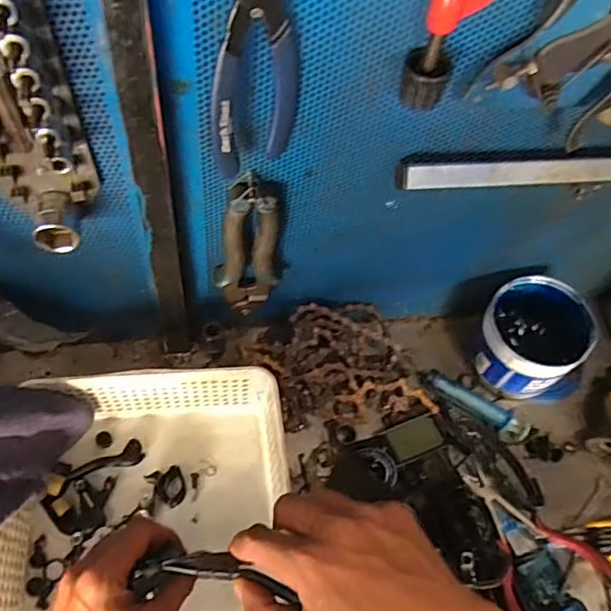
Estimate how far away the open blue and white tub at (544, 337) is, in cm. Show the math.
Edge pixels: (536, 275), (537, 399)
True span parallel to the image plane ≈ 13.3 cm
Span in the image = sqrt((537 - 536)^2 + (399 - 275)^2) = 124 px
Focal length ≈ 560 px
Distance = focal length * true span / span in the image = 560 * 13.3 / 124 = 60.1 cm
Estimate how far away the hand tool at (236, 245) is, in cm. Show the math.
Edge pixels: (250, 172), (243, 312)
True span parallel to the image plane ≈ 12.6 cm
Span in the image = sqrt((250 - 243)^2 + (312 - 172)^2) = 140 px
Distance = focal length * true span / span in the image = 560 * 12.6 / 140 = 50.4 cm
